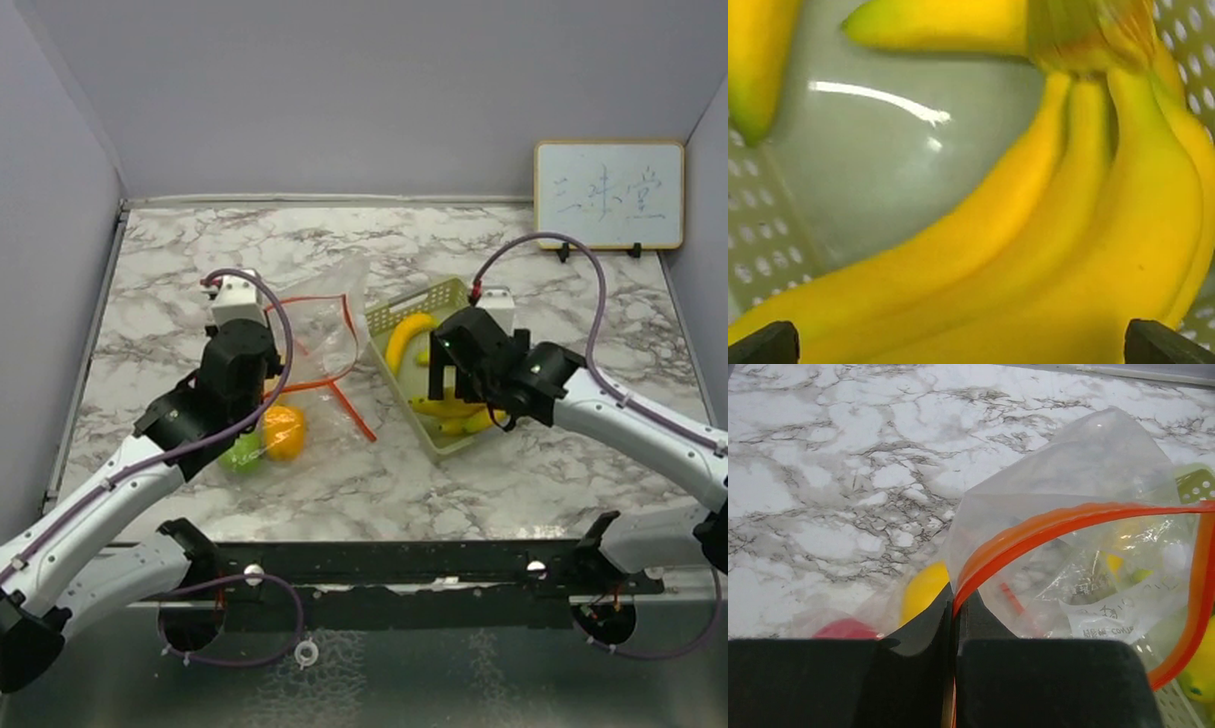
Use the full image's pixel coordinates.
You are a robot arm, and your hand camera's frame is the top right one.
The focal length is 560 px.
Query: What's the horizontal offset of the single banana @ (758, 7) from the tool tip in this view? [mm]
Result: 86 millimetres to the left
Query: What's the camera depth reading for the single banana @ (758, 7)? [mm]
Result: ~231 millimetres
